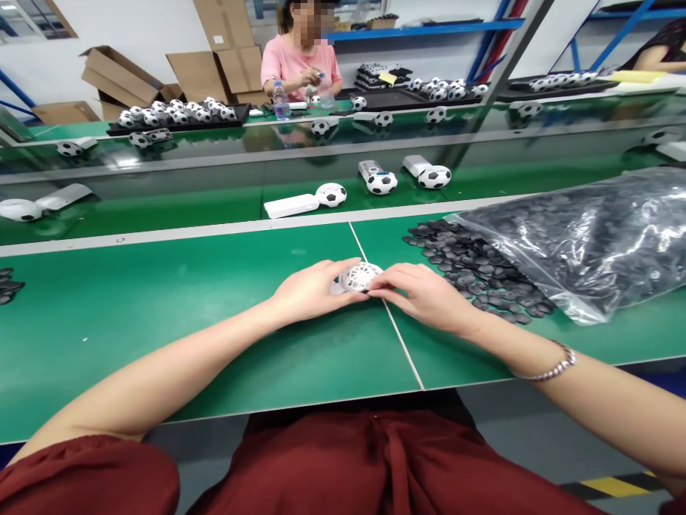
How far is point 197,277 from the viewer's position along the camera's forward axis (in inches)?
13.78

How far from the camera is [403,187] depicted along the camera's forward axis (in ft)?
2.013

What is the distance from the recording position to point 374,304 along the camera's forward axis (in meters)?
0.337

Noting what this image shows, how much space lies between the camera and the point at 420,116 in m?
0.867

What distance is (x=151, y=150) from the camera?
2.367ft

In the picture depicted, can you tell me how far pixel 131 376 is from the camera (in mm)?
182

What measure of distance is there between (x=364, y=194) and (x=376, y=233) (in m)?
0.203

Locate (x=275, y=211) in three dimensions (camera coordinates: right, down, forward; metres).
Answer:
(-0.137, -0.124, 0.451)

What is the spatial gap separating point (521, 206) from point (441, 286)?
286 millimetres

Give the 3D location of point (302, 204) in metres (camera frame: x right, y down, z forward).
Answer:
(-0.085, -0.146, 0.470)

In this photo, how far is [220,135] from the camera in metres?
0.920

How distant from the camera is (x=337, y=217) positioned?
0.464 meters

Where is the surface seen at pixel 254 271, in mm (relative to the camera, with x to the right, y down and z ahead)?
(-143, 29, 364)

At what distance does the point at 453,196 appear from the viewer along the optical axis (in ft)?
1.813
